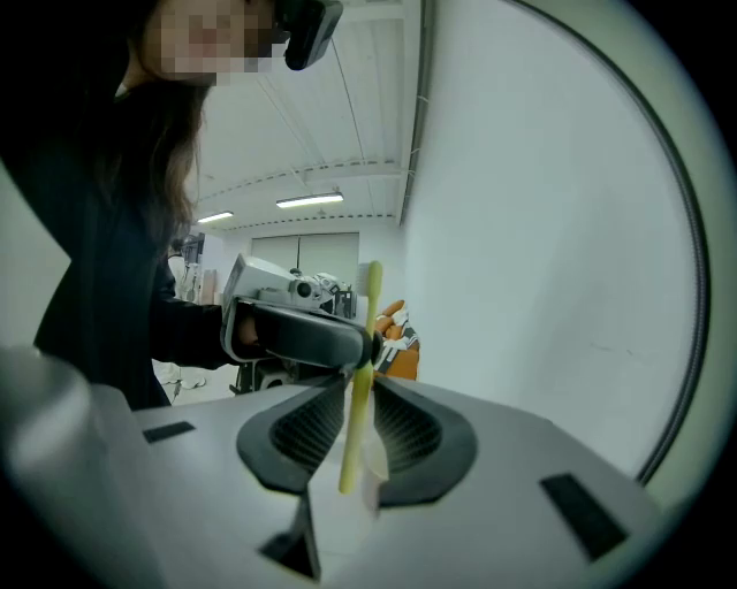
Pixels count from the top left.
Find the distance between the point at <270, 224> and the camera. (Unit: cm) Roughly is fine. 406 centimetres
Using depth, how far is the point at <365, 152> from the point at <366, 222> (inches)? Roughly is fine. 79 inches
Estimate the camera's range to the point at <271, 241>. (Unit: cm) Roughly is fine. 414 centimetres
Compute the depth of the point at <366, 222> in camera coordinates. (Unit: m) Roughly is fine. 3.81 metres
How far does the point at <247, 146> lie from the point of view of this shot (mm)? 1539 millimetres
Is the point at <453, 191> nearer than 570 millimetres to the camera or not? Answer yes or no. No
